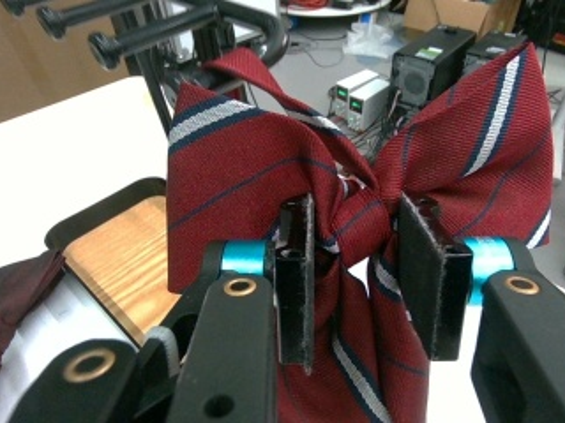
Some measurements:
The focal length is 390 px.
1. Which is closer to the camera if you compare pixel (161, 296) and pixel (405, 50)?
Pixel (161, 296)
2. depth from camera for pixel (325, 96)
About 191.0 centimetres
3. Is pixel (497, 152) nearer the camera than pixel (350, 51) is?
Yes
4. Pixel (348, 222): less than 20 centimetres from camera?
Yes
5. Less than 40 centimetres from the camera: is that where pixel (108, 122) is?
No
6. Estimate, in the real 3D scene, the distance from pixel (108, 122) to pixel (405, 50).
About 117.2 centimetres
7. Measure pixel (348, 222) to pixel (497, 152), straight line.
About 4.0 centimetres
